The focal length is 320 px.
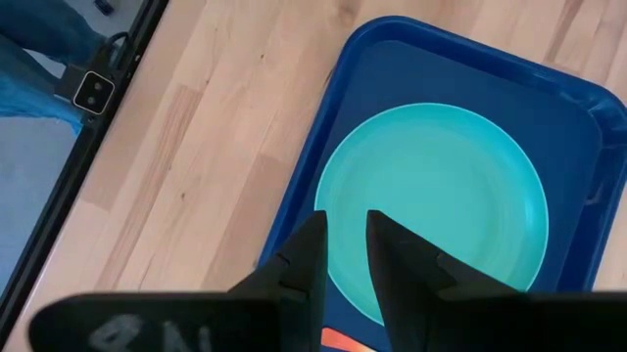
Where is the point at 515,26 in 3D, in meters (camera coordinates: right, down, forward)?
(0.262, -0.194, 0.404)

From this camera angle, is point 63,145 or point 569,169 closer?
point 569,169

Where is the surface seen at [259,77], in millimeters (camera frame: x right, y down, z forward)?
(-69, -126, 402)

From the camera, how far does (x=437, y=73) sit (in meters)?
0.398

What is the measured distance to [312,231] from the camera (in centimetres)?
8.8

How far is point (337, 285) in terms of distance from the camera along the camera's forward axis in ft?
1.147

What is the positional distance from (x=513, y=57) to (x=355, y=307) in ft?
1.166

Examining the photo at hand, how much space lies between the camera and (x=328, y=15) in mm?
409

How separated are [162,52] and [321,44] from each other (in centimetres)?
20.6

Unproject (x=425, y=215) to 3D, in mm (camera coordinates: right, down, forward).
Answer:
(129, 44, 362)

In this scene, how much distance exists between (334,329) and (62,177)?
1.217ft

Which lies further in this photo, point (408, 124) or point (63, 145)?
point (63, 145)

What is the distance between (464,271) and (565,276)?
41.0cm

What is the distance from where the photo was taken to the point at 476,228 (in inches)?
14.26

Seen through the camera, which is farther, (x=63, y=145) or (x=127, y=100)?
(x=63, y=145)

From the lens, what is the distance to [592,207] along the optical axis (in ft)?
1.217

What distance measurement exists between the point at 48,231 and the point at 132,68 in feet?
0.729

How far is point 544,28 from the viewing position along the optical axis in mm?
404

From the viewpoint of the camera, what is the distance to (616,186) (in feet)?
1.193

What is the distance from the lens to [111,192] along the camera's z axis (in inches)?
15.15

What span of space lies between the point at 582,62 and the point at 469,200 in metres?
0.240
